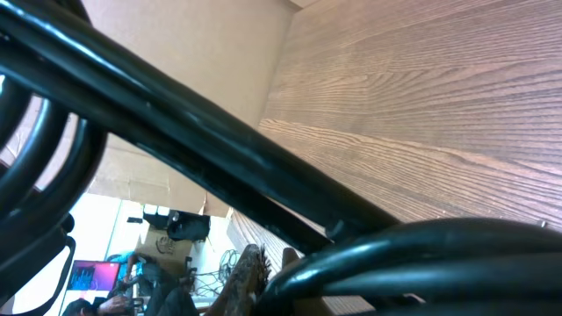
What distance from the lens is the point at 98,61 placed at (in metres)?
0.070

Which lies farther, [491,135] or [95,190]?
[95,190]

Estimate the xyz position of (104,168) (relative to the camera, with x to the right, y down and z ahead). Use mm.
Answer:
(-511, 37, 833)

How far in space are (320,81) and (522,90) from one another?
1.467 ft

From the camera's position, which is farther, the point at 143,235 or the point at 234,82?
the point at 143,235

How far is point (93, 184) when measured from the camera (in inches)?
32.62

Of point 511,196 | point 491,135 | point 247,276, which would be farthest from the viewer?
point 491,135

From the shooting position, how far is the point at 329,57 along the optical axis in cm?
71.4

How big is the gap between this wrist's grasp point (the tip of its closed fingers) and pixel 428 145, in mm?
402

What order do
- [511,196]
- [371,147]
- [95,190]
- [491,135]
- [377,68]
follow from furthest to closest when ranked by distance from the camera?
[95,190] → [377,68] → [371,147] → [491,135] → [511,196]

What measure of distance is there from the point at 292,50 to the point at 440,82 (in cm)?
57.1

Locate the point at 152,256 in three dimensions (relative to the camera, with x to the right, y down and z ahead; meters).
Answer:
(-1.621, 1.286, 3.638)

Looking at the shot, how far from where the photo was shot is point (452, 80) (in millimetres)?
416

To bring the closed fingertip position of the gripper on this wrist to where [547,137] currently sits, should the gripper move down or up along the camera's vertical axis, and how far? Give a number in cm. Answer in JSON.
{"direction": "up", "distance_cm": 5.6}

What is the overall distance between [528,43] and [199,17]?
809 millimetres

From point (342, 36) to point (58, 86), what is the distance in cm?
70.4

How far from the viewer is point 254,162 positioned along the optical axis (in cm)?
7.0

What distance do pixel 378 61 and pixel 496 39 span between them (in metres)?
0.208

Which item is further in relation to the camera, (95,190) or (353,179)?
(95,190)

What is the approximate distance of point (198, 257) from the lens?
3717 millimetres

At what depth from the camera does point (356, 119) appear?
57.4 cm

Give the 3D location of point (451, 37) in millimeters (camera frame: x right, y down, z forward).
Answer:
(266, -183, 434)

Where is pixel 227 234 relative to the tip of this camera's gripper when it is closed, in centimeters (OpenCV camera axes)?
(-17.7, 23.9, 90.2)

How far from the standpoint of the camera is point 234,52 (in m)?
0.932

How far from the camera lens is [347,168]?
22.07 inches

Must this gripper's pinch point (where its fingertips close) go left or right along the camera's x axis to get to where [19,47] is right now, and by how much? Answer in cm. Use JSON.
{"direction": "left", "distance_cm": 6.6}
